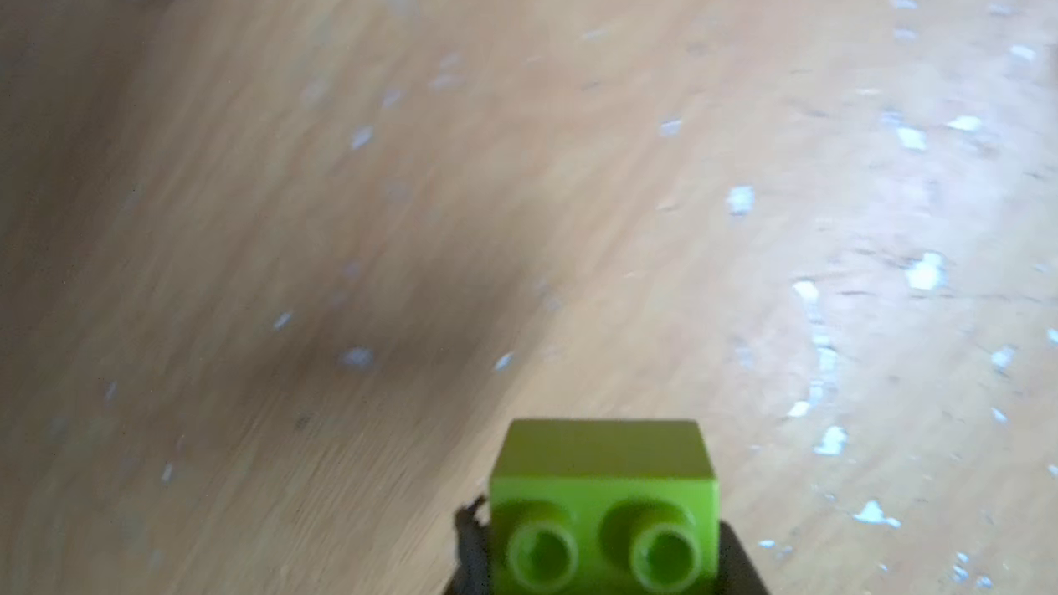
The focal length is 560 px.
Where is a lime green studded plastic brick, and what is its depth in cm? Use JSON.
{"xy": [604, 493], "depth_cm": 7.4}
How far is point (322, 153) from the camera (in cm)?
13.8
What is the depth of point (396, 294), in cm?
14.7
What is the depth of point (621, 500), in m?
0.074
